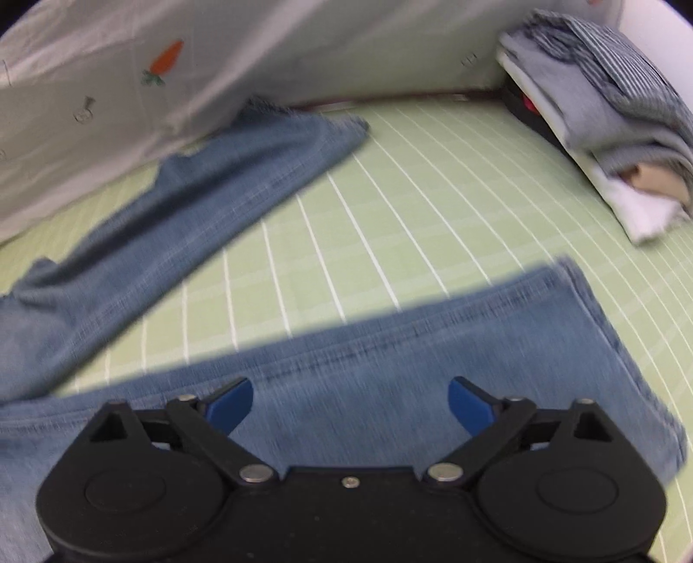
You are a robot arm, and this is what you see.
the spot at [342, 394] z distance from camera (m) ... 0.183
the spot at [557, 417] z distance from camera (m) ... 0.073
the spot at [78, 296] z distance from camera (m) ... 0.232
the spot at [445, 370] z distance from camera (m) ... 0.189
